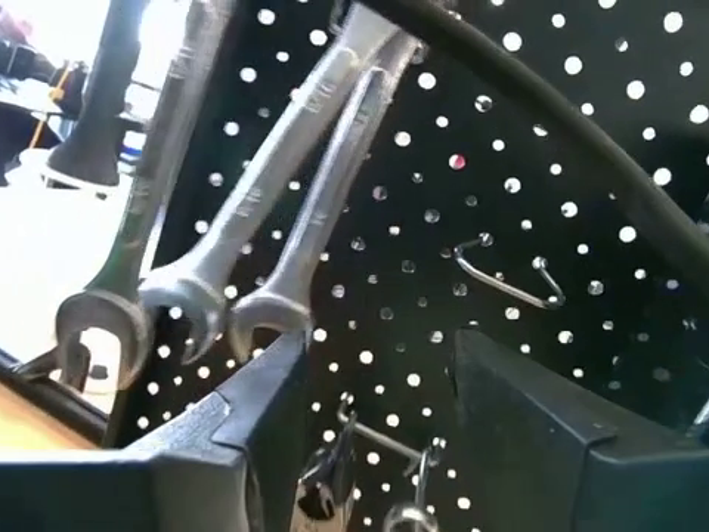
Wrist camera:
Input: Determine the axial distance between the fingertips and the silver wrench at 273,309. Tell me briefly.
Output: Still 1.3 in.
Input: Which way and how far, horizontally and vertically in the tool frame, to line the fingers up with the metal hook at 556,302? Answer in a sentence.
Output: The gripper should go 3.2 in right and 1.2 in down.
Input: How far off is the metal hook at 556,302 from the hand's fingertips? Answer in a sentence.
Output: I'd put it at 5.0 in.
